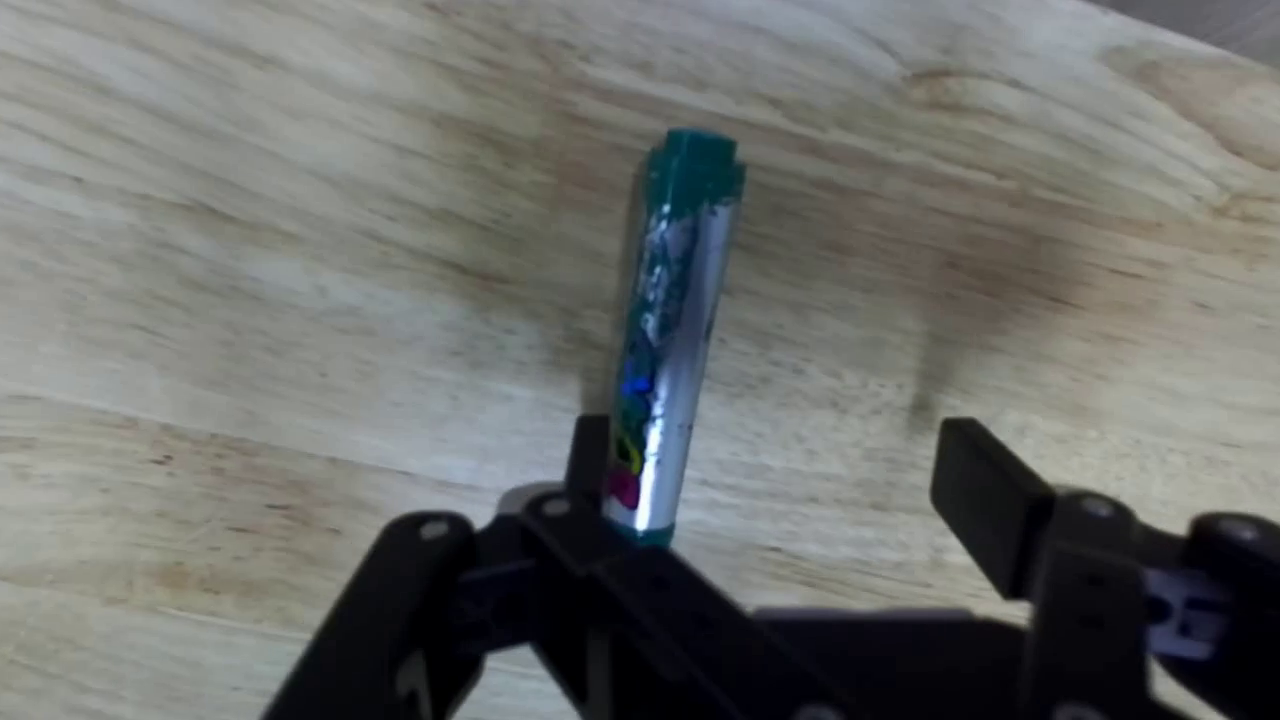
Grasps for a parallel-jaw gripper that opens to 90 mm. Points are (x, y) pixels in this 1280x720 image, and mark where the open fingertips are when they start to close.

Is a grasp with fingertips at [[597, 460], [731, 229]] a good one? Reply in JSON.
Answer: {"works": false, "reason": "finger_hits_object"}

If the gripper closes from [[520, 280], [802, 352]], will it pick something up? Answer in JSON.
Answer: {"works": true}

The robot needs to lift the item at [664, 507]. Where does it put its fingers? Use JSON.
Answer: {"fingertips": [[572, 317], [752, 342]]}

